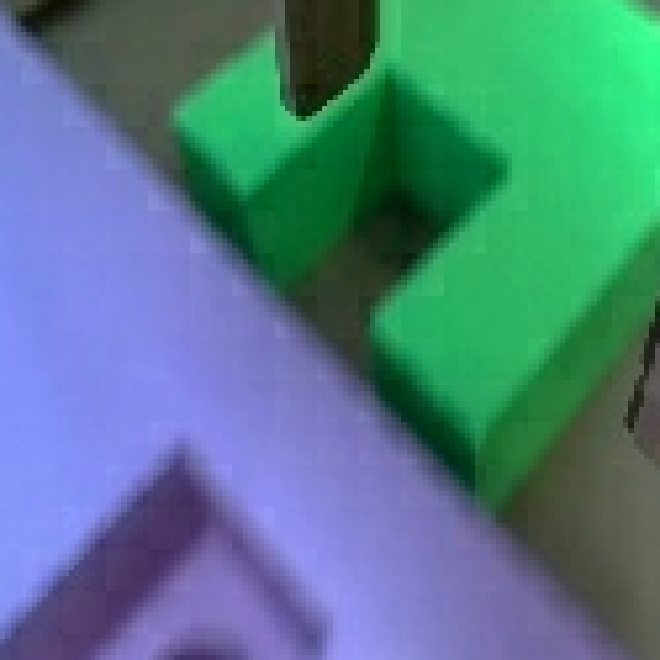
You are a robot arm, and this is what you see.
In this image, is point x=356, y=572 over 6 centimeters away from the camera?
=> yes
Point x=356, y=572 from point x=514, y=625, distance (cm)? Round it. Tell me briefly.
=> Point x=356, y=572 and point x=514, y=625 are 2 centimeters apart.
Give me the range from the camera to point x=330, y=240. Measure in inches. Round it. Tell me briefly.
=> Seen from the camera, point x=330, y=240 lies at a depth of 9 inches.
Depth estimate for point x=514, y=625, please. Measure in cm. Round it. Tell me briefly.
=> From the viewpoint of this photo, point x=514, y=625 is 11 centimeters away.
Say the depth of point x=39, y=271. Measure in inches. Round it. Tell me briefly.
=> In this image, the depth of point x=39, y=271 is roughly 6 inches.
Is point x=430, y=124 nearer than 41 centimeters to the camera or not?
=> yes
